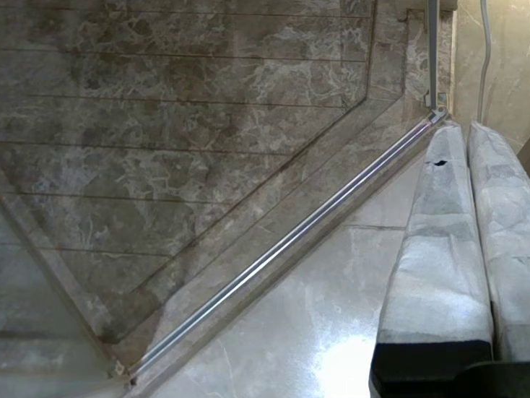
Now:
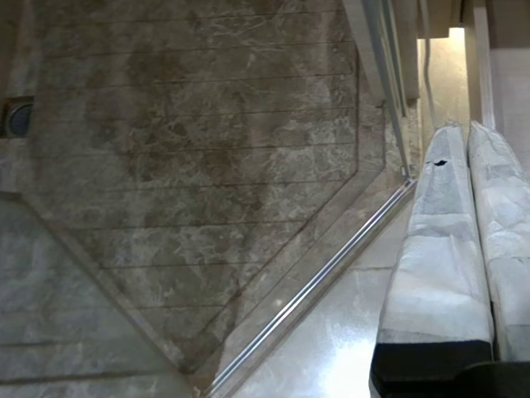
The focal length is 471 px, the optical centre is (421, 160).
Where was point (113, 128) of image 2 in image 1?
[58, 20]
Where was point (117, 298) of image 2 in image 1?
[33, 234]
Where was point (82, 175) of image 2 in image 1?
[11, 73]
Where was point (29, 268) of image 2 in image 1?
out of view
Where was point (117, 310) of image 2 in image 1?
[28, 248]
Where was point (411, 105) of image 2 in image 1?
[446, 18]
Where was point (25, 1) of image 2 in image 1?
out of view
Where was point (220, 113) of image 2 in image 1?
[197, 11]
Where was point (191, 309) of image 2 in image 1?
[128, 257]
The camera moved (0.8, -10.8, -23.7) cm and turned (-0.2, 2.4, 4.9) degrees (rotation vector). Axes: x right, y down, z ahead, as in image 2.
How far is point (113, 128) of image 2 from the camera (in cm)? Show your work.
Match in image 1: (58, 20)
Lens distortion: small
Corrected for the turn = (58, 20) rotated by (0.2, -2.4, -4.9) degrees = (14, 47)
Disparity in x = 14 - 113 = -99 px
Pixels from centre = 14 - 421 = -407 px
Depth = (focal length * move right - pixels from centre * move ahead) / disparity = (471 * 0.8 - (-407) * (-23.7)) / (-99) = (376.8 - 9645.9) / (-99) = -9269.1 / (-99) = 93.6 cm
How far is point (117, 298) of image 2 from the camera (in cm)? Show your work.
Match in image 1: (33, 234)
Lens distortion: small
Corrected for the turn = (33, 234) rotated by (0.2, -2.4, -4.9) degrees = (7, 270)
Disparity in x = 7 - 117 = -110 px
Pixels from centre = 7 - 421 = -414 px
Depth = (focal length * move right - pixels from centre * move ahead) / disparity = (471 * 0.8 - (-414) * (-23.7)) / (-110) = (376.8 - 9811.8) / (-110) = -9435 / (-110) = 85.8 cm
